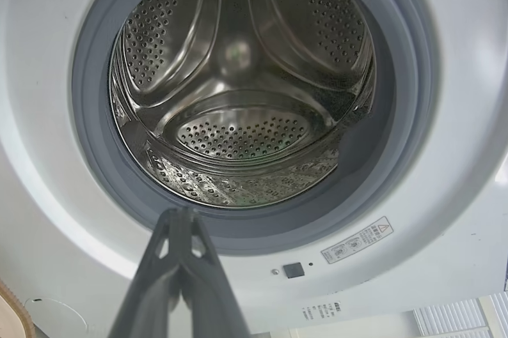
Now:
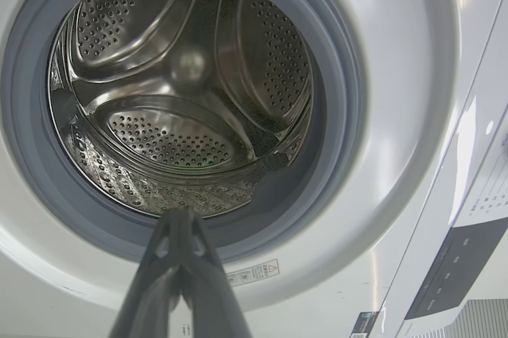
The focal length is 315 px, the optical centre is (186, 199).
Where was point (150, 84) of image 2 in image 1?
[204, 88]
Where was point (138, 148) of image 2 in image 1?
[211, 152]
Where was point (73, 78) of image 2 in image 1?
[136, 108]
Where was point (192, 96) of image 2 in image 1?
[249, 84]
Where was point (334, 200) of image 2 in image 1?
[432, 132]
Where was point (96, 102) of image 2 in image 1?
[161, 123]
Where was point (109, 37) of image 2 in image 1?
[155, 61]
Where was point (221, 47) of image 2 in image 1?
[261, 26]
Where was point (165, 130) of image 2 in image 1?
[232, 126]
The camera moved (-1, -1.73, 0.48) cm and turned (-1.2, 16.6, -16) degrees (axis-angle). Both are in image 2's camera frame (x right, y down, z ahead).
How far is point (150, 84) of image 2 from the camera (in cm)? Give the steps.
Match in image 1: (204, 88)
Lens distortion: small
With the camera's turn undone = (204, 88) rotated by (1.2, -16.6, 16) degrees = (144, 76)
Parallax in y = 76 - 84 = -8 px, too small to triangulate
Estimated depth: about 65.1 cm
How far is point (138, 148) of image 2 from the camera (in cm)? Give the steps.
Match in image 1: (211, 152)
Lens distortion: small
With the camera's turn undone = (211, 152) rotated by (1.2, -16.6, 16) degrees = (133, 141)
Parallax in y = 141 - 148 = -7 px, too small to triangulate
Estimated depth: about 73.4 cm
